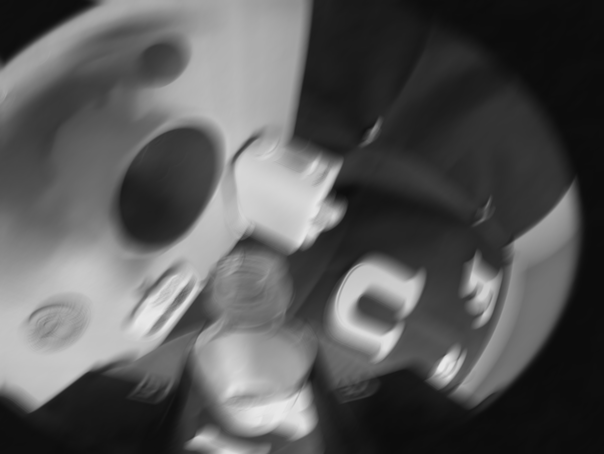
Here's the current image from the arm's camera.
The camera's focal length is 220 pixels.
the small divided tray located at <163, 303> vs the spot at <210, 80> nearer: spot at <210, 80>
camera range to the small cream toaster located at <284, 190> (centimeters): 34.6
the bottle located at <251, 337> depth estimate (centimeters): 8.6
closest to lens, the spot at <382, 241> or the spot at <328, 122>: spot at <382, 241>
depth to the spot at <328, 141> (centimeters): 94.2
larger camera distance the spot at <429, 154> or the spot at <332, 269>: spot at <429, 154>
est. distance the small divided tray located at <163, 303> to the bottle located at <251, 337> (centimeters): 30.8
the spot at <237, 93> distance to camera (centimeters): 26.1
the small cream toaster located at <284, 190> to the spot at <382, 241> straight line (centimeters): 50.7
